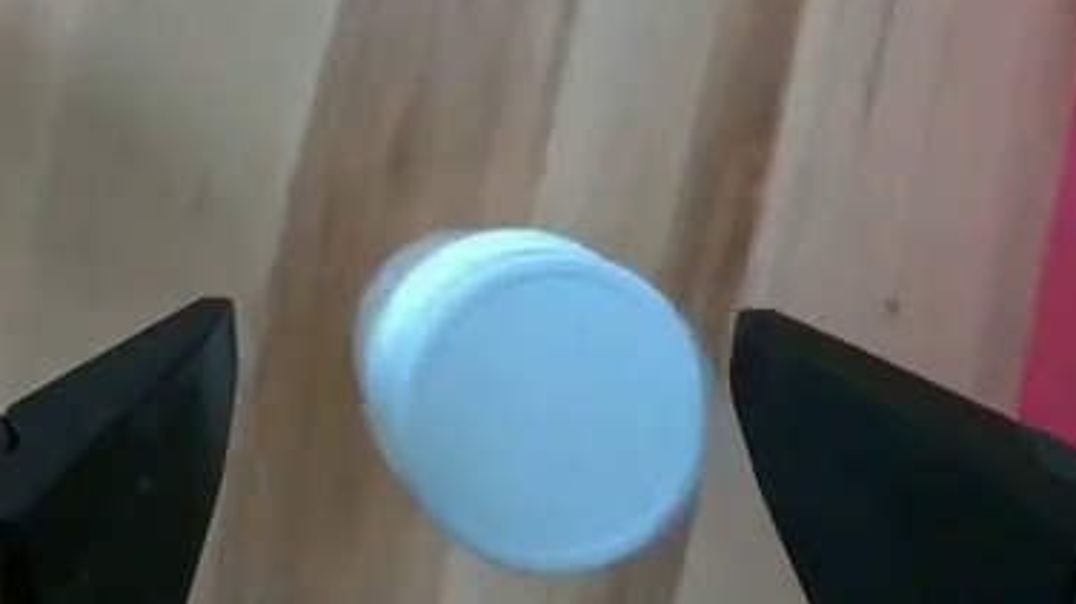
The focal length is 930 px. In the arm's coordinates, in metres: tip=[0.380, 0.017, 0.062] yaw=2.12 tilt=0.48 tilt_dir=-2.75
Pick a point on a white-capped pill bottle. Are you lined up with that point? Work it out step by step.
White-capped pill bottle: at (530, 396)
Going straight down, the gripper lands at: (501, 355)
Error right in the image: about 0.002 m
Error up in the image: about -0.005 m
Image right, in the arm's axes = (cos(yaw), sin(yaw)) = (cos(2.12), sin(2.12)) = (-0.522, 0.853)
Image up, in the arm's axes = (-sin(yaw), cos(yaw)) = (-0.853, -0.522)
Move = error right * image right + error up * image up = 0.002 * (-0.522, 0.853) + (-0.005) * (-0.853, -0.522) = (0.003, 0.004) m
New position = tip + move = (0.380, 0.017) + (0.003, 0.004) = (0.383, 0.021) m
Distance to move = sqrt(0.003^2 + 0.004^2) = 0.005 m
Lined up (within 0.02 m)? 0.005 < 0.02, so yes
